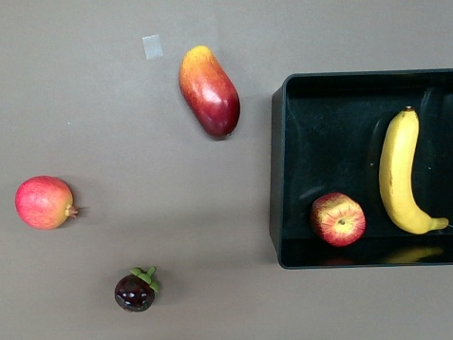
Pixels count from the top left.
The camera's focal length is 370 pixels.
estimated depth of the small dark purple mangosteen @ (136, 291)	54 centimetres
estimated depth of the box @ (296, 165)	55 centimetres
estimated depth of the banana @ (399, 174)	51 centimetres
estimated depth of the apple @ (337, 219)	50 centimetres
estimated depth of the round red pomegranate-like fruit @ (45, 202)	50 centimetres
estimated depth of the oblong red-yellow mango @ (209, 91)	47 centimetres
